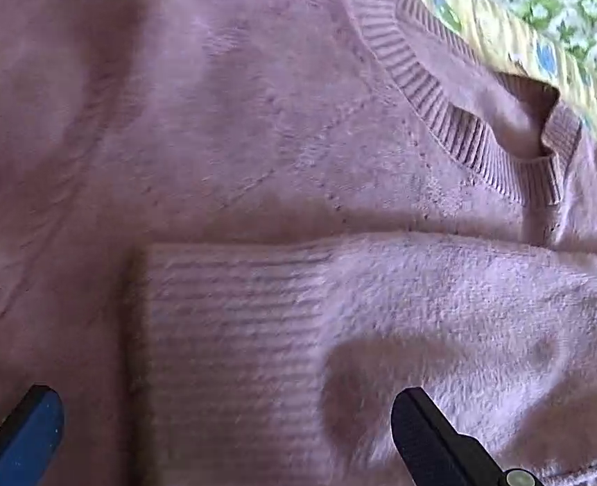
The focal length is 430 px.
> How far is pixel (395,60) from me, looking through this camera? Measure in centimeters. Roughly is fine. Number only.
19
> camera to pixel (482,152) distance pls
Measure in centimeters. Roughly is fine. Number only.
21
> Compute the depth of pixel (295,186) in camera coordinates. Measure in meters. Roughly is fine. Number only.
0.16
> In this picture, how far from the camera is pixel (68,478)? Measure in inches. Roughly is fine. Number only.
4
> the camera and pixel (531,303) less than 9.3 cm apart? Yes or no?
No.
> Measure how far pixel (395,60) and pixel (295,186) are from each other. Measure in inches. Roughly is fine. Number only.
4
